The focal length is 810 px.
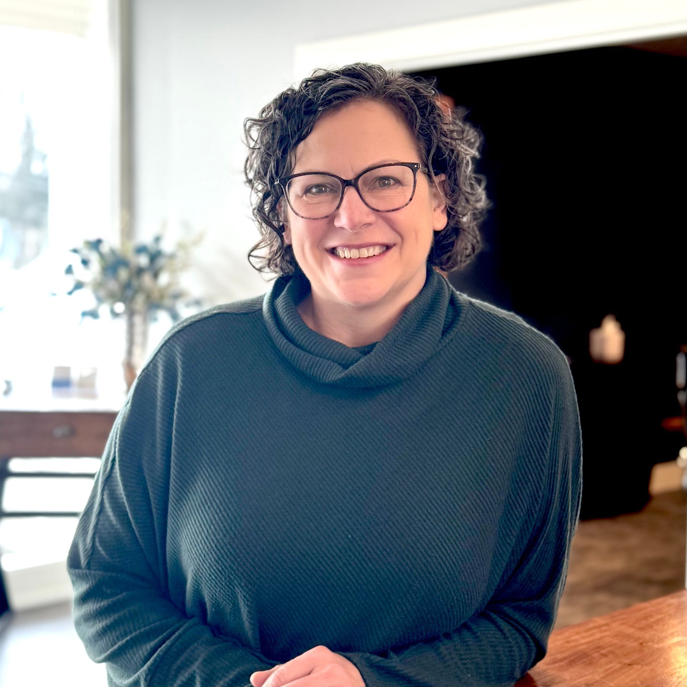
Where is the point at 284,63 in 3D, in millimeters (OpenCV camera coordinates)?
(-228, -1091, 3137)

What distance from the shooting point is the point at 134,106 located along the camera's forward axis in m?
3.56

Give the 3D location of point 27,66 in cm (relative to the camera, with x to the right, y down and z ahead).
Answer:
(-138, -121, 351)

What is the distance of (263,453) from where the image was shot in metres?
1.07

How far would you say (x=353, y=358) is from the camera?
1.12 meters

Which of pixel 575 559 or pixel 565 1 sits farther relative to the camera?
pixel 575 559

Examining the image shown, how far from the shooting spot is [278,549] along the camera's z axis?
1.03 meters

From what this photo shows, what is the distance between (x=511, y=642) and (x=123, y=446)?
1.90 feet

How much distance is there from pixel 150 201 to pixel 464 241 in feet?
8.19

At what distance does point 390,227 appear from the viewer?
1103mm

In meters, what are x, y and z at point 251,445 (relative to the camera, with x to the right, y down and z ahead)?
(-0.12, 0.14, 1.08)

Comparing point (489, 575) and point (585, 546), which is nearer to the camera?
point (489, 575)

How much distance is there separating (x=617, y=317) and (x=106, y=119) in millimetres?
3444

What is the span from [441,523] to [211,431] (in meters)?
0.33

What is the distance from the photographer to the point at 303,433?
3.52 ft

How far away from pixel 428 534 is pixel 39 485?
9.83 ft

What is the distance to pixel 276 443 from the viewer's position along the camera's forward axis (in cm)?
107

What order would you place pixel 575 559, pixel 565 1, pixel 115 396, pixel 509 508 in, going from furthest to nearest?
pixel 575 559 → pixel 115 396 → pixel 565 1 → pixel 509 508

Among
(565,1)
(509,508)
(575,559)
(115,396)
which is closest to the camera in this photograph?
(509,508)

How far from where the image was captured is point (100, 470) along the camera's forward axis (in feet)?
3.76

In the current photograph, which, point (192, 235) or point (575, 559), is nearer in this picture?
point (192, 235)

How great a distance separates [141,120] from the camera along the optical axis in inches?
140

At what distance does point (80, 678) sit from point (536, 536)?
2204mm
